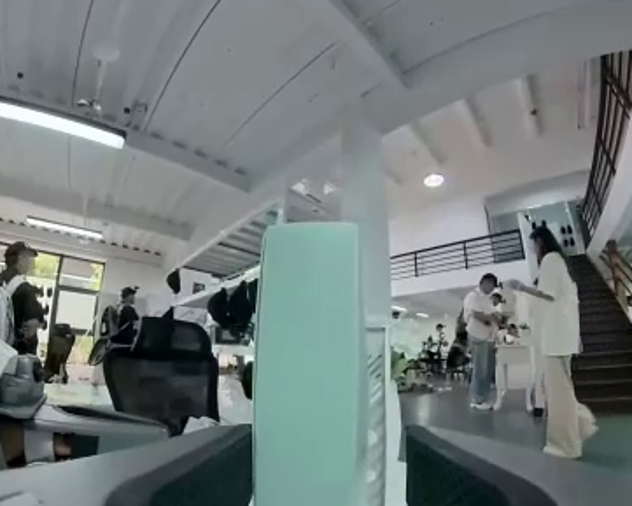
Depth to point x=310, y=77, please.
1.82 m
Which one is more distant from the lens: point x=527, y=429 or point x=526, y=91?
point x=526, y=91
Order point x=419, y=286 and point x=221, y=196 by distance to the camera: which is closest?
point x=221, y=196
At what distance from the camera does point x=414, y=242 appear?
7.09 m
